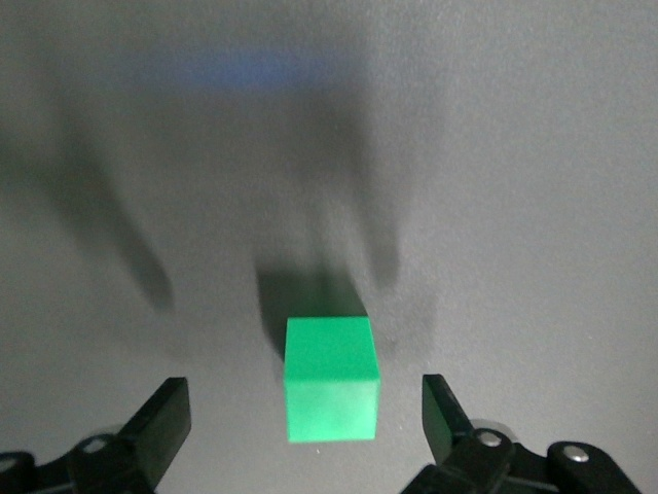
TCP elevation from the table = 0.021 m.
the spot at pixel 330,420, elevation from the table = 0.034 m.
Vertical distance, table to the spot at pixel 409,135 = 0.000 m.
